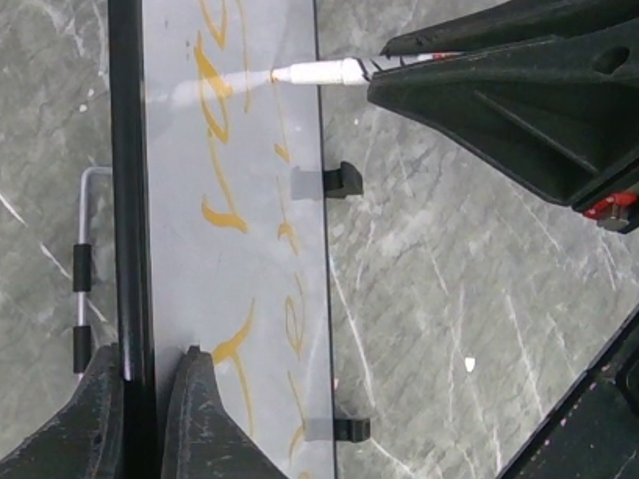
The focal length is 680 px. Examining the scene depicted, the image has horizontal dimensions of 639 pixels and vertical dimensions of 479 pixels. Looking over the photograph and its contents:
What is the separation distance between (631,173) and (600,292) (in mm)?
342

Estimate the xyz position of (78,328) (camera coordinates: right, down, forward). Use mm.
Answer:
(-132, 49, 354)

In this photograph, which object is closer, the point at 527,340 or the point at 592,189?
the point at 592,189

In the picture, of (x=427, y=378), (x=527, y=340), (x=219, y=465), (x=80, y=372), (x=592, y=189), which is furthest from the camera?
(x=527, y=340)

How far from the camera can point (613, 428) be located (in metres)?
0.536

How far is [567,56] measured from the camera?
21.6 centimetres

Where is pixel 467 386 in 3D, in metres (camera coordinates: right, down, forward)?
(0.098, 0.101, 0.481)

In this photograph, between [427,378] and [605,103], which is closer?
[605,103]

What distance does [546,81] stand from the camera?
0.220 metres

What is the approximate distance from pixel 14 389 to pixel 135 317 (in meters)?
0.256

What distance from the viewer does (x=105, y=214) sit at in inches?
14.64

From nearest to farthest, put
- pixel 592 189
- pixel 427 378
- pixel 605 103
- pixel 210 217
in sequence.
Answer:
pixel 210 217 → pixel 605 103 → pixel 592 189 → pixel 427 378

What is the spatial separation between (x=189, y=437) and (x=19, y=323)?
0.289 metres

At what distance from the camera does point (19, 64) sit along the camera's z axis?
35.7 centimetres

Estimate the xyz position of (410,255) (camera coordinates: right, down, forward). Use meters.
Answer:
(0.058, 0.011, 0.470)

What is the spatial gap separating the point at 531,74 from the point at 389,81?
0.048 meters

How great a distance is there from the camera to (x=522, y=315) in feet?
1.679

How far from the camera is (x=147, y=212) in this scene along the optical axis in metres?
0.133

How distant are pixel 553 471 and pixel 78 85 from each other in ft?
1.365

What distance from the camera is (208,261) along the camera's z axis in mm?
167

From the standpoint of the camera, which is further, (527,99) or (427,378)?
(427,378)

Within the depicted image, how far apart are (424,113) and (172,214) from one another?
132mm

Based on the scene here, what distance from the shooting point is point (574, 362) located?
53.0cm
